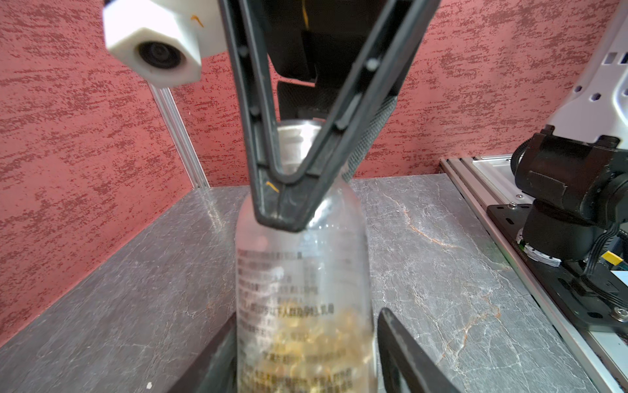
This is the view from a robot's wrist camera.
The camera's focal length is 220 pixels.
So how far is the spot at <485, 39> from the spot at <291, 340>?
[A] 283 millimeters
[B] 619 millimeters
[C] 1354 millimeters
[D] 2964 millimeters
[B] 619 millimeters
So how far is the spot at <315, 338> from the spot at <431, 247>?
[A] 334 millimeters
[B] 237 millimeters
[A] 334 millimeters
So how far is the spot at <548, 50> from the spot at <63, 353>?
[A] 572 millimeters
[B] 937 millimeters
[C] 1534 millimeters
[B] 937 millimeters
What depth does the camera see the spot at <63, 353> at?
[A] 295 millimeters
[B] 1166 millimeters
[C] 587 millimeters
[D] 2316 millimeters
[A] 295 millimeters
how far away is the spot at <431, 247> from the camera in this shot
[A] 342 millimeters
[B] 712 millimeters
[A] 342 millimeters
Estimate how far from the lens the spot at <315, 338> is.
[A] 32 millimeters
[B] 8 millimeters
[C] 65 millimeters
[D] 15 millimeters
[C] 65 millimeters
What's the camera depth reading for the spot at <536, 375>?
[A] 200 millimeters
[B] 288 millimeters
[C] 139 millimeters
[A] 200 millimeters
